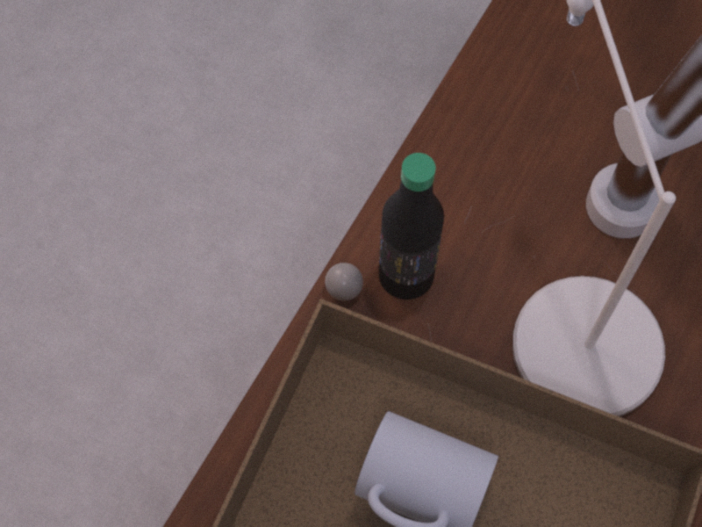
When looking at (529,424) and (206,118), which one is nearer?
(529,424)

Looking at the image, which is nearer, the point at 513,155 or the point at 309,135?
the point at 513,155

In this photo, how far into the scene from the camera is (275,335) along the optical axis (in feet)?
7.02

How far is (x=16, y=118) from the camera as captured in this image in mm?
2332

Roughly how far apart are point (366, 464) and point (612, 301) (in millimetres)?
274

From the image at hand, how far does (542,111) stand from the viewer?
132.1 cm

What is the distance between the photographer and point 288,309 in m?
2.16

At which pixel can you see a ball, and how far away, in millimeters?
(344, 281), 1189 millimeters

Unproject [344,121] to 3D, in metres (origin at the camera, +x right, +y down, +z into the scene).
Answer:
(-0.013, -0.287, 2.332)

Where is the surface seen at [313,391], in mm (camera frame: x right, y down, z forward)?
(-38, 130, 1177)

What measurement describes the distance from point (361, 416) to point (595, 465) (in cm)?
23.7

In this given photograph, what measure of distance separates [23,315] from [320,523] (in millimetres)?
1195

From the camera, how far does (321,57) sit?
2.40m

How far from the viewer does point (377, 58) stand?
7.862ft

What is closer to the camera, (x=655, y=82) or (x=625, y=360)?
(x=625, y=360)

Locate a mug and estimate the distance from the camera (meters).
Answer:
[423, 476], 1.056 meters

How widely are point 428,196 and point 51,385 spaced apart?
48.98 inches

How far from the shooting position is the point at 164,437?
205.6 centimetres

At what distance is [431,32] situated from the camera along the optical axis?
2.42 metres
